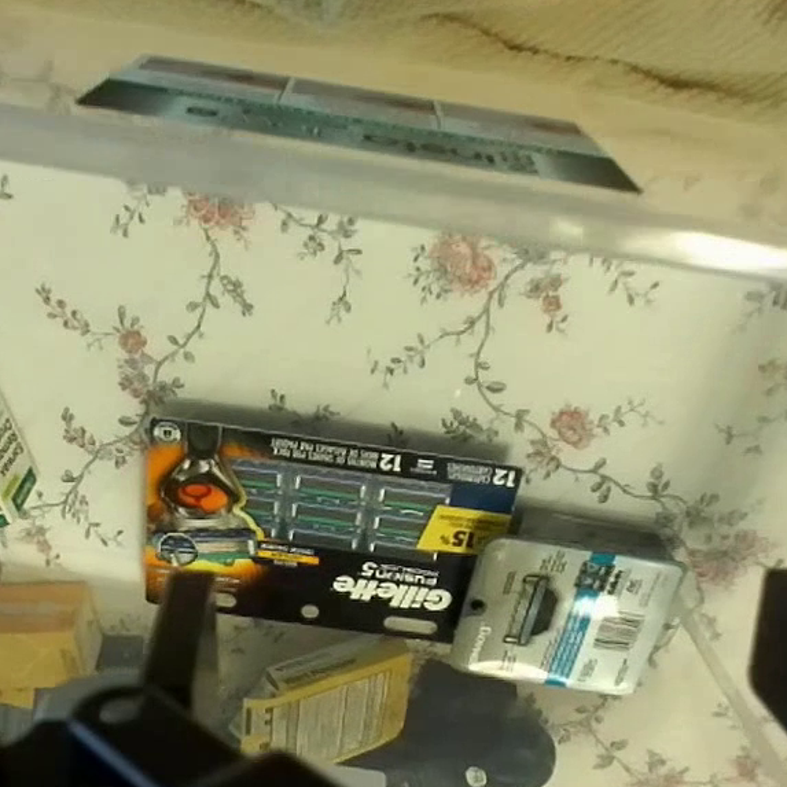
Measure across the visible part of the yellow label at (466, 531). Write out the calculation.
Actual size ~ 4.0 cm
Edge pixels: (426, 527), (500, 535)
Size in pixels = sqrt((500 - 426)**2 + (535 - 527)**2) = 74 px
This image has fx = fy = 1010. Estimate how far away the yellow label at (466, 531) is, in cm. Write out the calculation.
Distance from the camera = focal length * actual size / size in pixels = 1010 * 4.0 / 74 = 54.6 cm
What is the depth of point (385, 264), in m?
0.488
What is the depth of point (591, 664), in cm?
57.0
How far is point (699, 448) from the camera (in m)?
0.530
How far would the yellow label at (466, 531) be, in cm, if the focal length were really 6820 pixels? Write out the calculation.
Distance from the camera = focal length * actual size / size in pixels = 6820 * 4.0 / 74 = 368.6 cm
